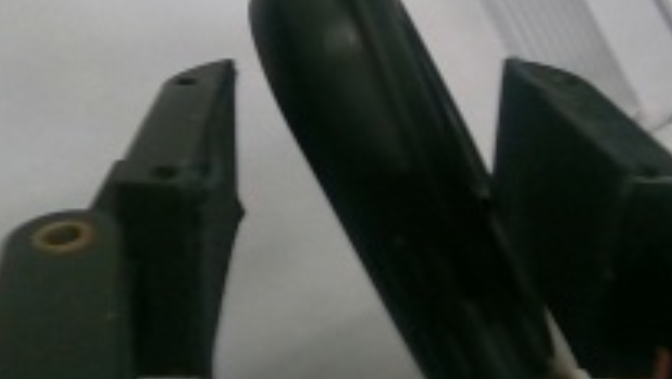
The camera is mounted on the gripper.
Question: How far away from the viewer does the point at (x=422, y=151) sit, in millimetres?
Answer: about 90 mm

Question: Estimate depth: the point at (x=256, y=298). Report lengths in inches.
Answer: about 8.5 in

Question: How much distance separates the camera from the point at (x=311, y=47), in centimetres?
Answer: about 8.4 cm

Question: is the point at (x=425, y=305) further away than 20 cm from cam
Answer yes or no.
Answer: no

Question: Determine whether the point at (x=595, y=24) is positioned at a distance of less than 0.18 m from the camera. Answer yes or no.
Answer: no

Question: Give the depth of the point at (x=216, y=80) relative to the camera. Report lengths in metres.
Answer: about 0.109 m

